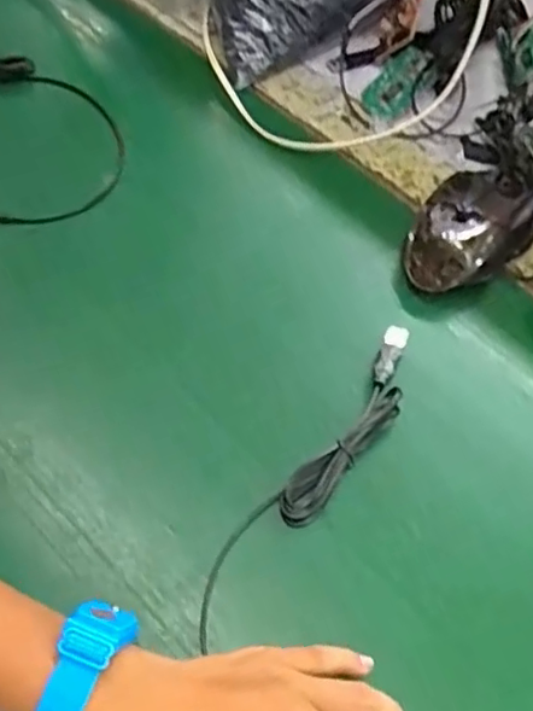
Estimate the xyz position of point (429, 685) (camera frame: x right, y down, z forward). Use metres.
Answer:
(0.089, 0.178, 0.381)

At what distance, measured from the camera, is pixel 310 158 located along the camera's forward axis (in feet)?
1.850

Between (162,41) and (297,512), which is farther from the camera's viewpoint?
(162,41)

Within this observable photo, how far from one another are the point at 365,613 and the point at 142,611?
124mm

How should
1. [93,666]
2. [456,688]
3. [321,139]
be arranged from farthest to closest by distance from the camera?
1. [321,139]
2. [456,688]
3. [93,666]

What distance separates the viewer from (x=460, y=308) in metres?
0.512

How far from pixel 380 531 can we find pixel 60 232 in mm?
314

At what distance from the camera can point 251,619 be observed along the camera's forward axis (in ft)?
1.263

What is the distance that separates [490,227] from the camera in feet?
1.616

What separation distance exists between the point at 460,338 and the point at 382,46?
27.4 centimetres

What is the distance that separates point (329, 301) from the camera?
0.515m

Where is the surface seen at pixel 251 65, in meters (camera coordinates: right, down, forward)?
(-0.014, -0.232, 0.607)

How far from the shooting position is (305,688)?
328 millimetres

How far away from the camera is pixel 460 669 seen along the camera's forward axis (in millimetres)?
386

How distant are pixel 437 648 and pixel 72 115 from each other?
508 millimetres

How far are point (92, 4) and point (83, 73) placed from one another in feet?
0.201

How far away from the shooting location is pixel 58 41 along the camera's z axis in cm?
67.1

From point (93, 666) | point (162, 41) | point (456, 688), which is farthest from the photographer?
point (162, 41)

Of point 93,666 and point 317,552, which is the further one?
point 317,552

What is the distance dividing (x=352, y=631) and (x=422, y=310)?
0.226m

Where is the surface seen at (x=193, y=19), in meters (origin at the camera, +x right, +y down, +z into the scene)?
(-0.063, -0.281, 0.632)

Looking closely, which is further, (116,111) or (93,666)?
(116,111)

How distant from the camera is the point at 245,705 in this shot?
31.1cm
